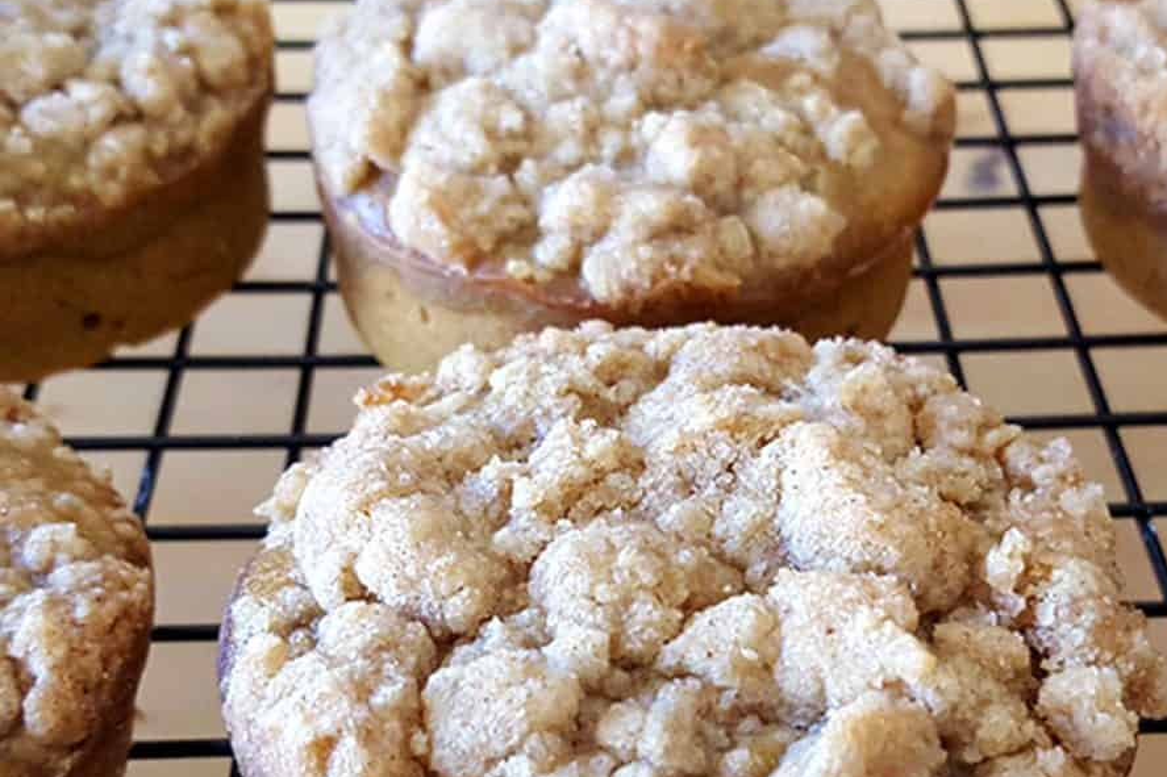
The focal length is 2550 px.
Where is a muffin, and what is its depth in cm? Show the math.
Location: (679, 711)
Endpoints: (228, 718), (1151, 705)
Span in pixels = sqrt((1151 - 228)^2 + (718 - 705)^2) = 923 px
Real span: about 6.7 cm
Depth = focal length * real span / span in pixels = 2550 * 6.7 / 923 = 18.5 cm
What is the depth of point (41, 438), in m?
0.22
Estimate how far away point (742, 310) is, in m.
0.23
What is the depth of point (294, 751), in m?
0.18
